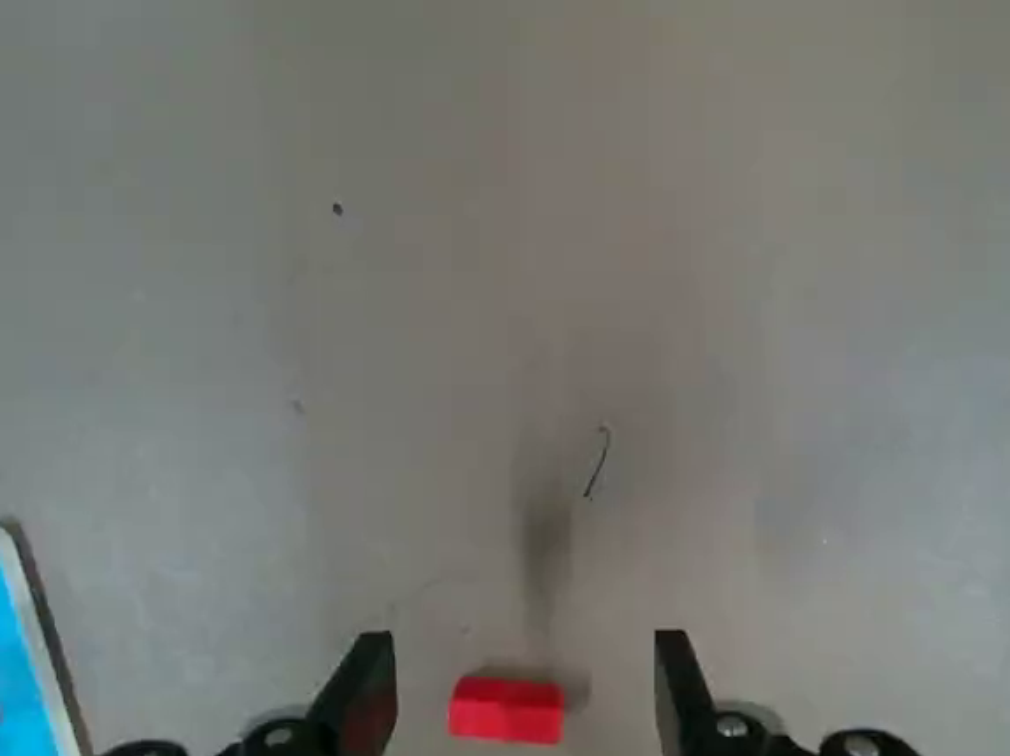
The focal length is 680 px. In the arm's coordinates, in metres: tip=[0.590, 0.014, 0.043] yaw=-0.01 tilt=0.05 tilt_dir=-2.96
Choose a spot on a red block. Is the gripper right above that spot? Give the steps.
Red block: pixel (499, 711)
Where the gripper would land: (542, 592)
Gap right in the image: about -0.012 m
Gap up in the image: about -0.033 m
Image right, in the arm's axes = (cos(yaw), sin(yaw)) = (cos(-0.01), sin(-0.01)) = (1.000, -0.010)
Image up, in the arm's axes = (-sin(yaw), cos(yaw)) = (0.010, 1.000)
Move = gap right * image right + gap up * image up = -0.012 * (1.000, -0.010) + (-0.033) * (0.010, 1.000) = (-0.012, -0.033) m
New position = tip + move = (0.590, 0.014) + (-0.012, -0.033) = (0.578, -0.019) m
Length of the move = sqrt((-0.012)^2 + (-0.033)^2) = 0.035 m
Lined up (within 0.02 m)? 0.035 >= 0.02, so no
